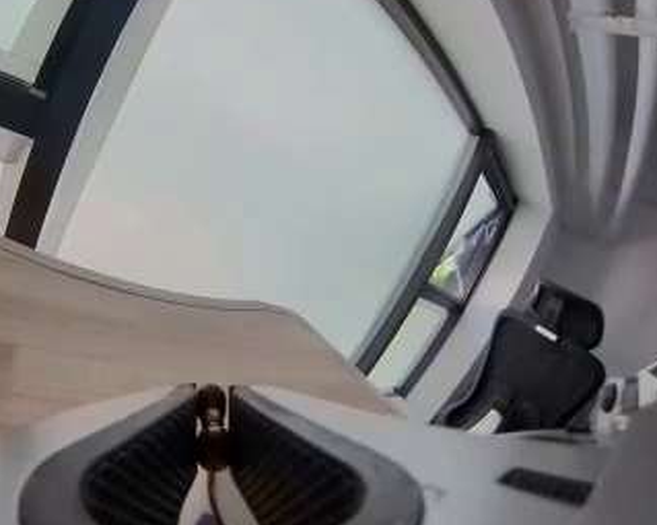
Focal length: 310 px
Measured from the camera, point (x=223, y=237) is 898 millimetres away.
From where the picture was taken, point (x=1, y=202) is about 409 millimetres away.
From the lens, point (x=167, y=462) is about 71 millimetres away.
